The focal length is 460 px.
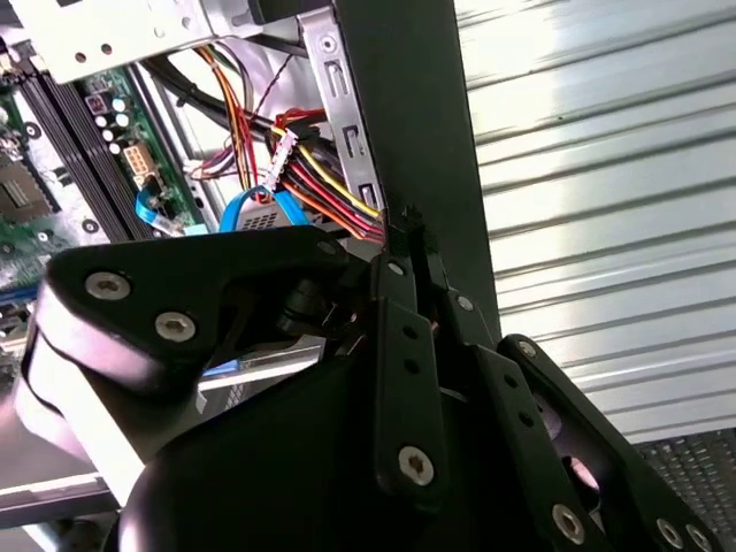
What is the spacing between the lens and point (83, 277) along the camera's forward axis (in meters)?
0.07

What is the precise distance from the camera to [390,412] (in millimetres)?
71

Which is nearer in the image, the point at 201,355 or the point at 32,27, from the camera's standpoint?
the point at 201,355

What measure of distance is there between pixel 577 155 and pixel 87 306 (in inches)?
13.83

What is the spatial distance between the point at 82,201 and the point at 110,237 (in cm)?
3.3

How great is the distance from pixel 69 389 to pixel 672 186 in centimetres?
41.1

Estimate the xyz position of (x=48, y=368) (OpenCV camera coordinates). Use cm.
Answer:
(-5.2, 1.6, 7.4)

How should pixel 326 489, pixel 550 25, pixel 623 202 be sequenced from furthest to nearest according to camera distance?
pixel 623 202 → pixel 550 25 → pixel 326 489

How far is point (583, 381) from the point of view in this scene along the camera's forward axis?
454mm

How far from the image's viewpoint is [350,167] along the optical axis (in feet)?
0.56

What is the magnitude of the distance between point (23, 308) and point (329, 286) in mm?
391

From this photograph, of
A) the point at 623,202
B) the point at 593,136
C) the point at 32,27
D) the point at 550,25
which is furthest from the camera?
the point at 623,202

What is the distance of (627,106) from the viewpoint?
0.32 meters

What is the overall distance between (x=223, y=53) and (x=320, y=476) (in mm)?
290

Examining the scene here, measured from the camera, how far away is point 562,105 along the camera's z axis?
321 millimetres

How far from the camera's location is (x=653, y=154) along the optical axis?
0.34m

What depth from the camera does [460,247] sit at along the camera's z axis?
18.2cm

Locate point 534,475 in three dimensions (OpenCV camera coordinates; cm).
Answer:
(2.7, 3.2, 7.2)

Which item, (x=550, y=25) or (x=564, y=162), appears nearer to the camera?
(x=550, y=25)

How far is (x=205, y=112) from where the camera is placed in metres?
0.27

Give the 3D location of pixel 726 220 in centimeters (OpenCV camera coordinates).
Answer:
(29.4, -4.4, 36.8)

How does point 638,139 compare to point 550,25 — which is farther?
point 638,139
